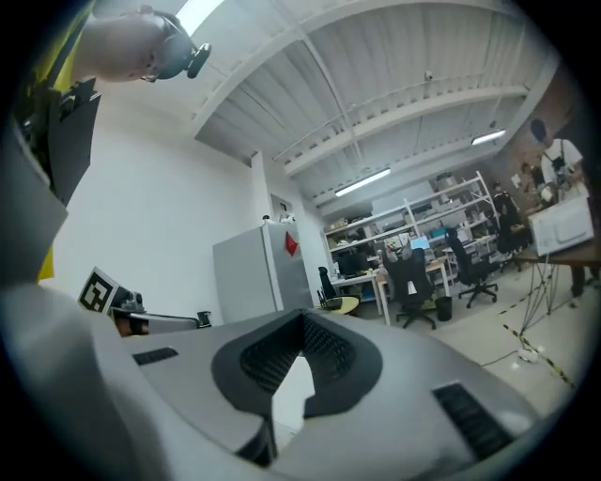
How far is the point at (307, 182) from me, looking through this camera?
3.14 m.
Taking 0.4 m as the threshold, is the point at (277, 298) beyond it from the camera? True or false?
True.
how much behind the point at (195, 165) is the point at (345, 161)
1.45 m.
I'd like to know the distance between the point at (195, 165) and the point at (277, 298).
1.50 m.
